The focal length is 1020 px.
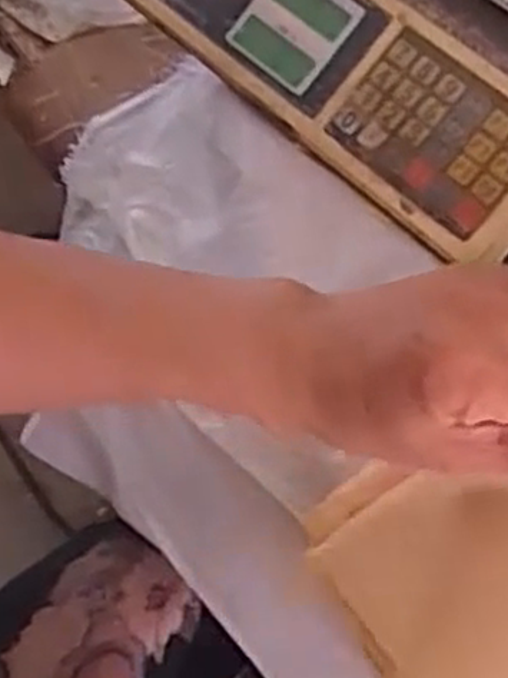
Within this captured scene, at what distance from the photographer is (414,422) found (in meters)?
0.32

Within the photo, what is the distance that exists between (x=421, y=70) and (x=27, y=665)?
0.38m

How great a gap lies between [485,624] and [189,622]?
11.68 inches

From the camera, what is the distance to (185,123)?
0.70 metres

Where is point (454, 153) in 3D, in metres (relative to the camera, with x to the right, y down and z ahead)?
(0.110, -0.101, 0.547)

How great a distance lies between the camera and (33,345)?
0.37 meters

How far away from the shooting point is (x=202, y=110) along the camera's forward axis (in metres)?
0.68

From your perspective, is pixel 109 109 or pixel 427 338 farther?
pixel 109 109

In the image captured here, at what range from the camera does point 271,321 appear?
34.8 centimetres

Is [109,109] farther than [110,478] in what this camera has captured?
Yes

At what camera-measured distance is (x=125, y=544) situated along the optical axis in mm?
604

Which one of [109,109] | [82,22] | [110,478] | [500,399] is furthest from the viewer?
[82,22]

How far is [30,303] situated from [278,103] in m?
0.26

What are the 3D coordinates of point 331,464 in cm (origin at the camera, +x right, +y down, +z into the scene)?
(3.8, 6.0, 50.1)

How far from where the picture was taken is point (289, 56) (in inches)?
23.05

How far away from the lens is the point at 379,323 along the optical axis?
0.32 meters

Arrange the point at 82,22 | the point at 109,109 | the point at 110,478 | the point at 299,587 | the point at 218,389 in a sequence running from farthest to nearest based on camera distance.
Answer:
the point at 82,22 > the point at 109,109 > the point at 110,478 > the point at 299,587 > the point at 218,389

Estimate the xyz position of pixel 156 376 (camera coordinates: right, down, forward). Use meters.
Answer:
(-0.033, 0.012, 0.353)

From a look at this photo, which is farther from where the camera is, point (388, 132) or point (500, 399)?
point (388, 132)

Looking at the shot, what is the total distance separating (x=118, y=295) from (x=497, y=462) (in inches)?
5.74

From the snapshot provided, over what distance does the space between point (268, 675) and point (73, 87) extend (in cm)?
48.2

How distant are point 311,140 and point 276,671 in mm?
284

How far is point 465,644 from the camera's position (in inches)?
13.12
